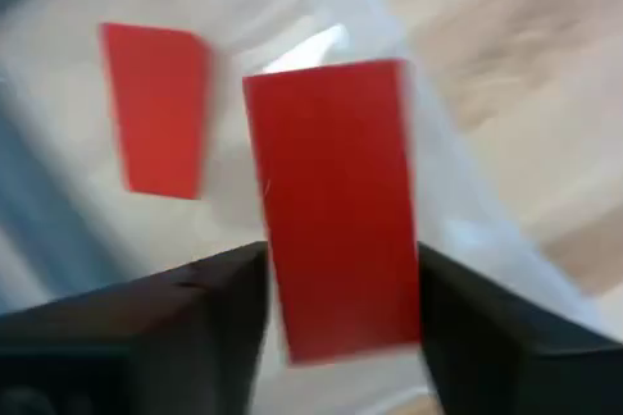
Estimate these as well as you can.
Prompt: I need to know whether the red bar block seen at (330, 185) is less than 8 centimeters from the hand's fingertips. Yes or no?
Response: yes

